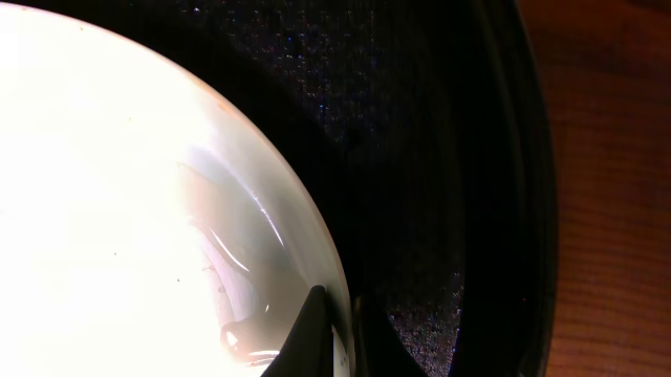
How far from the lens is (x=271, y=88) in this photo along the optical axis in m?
0.100

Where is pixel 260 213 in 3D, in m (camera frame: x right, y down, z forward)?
(-0.020, 0.007, 0.096)

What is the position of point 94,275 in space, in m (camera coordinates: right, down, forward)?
(-0.071, 0.027, 0.100)

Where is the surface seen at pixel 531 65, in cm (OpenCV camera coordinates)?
(6.0, -3.7, 10.2)

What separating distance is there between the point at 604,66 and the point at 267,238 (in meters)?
0.114

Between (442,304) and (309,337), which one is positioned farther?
(442,304)

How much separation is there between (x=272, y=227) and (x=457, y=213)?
56 millimetres

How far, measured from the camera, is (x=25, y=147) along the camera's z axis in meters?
0.095

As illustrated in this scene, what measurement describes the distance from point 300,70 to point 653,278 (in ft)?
0.427

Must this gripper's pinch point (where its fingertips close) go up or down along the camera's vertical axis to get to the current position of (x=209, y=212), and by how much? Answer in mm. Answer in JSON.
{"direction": "up", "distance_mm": 28}

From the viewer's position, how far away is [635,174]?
106 mm

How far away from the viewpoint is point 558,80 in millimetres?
103

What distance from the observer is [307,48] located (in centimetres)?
9.8

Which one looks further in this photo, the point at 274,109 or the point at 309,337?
the point at 274,109

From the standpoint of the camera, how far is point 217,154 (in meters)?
0.094

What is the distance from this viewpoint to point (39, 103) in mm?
92

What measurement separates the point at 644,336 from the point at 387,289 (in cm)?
8.7

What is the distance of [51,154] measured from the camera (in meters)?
0.095

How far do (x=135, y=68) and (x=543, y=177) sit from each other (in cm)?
12.3

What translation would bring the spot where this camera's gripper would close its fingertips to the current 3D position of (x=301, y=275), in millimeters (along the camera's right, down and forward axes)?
(-9, -9, 3)

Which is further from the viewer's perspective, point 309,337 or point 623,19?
point 623,19

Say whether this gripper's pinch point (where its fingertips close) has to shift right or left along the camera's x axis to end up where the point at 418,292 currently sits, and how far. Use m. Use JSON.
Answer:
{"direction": "right", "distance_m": 0.027}

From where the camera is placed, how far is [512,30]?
0.329ft

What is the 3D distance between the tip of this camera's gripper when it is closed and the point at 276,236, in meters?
0.026
